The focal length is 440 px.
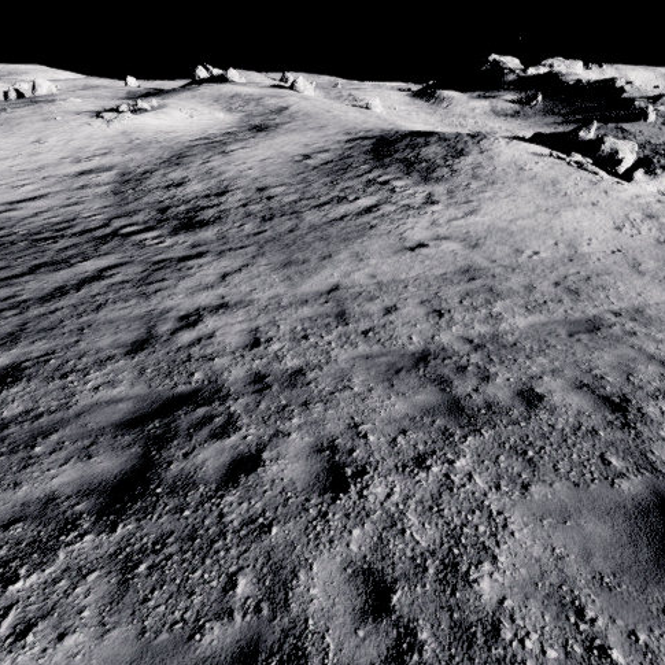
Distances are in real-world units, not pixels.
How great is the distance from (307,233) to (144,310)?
758cm

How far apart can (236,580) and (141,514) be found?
1288 millimetres

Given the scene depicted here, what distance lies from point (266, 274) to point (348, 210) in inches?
308

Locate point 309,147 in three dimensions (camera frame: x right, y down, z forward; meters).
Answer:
(-1.75, -13.92, 31.72)

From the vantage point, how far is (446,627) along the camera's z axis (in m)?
3.26

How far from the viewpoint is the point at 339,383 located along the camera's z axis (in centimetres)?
695

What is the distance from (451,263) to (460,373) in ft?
21.8

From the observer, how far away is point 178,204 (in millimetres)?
20427

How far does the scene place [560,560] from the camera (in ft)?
12.5

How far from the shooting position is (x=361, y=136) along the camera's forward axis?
35.2m

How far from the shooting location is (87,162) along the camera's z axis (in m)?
28.4

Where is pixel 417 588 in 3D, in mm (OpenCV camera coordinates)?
(649, 1940, 3544)

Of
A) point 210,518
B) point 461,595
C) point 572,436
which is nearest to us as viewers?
point 461,595

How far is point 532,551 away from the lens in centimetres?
390

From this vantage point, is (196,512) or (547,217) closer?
(196,512)

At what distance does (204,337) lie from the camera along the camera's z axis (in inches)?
338

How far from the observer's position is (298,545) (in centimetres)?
393

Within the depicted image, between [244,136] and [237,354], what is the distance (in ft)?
112

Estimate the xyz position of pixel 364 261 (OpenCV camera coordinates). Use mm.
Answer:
(945, -2185, 13054)

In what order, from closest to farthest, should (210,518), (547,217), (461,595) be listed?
(461,595)
(210,518)
(547,217)

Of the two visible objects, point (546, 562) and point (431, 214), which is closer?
point (546, 562)

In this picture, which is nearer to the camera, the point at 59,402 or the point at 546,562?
the point at 546,562

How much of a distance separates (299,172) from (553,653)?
25787 millimetres
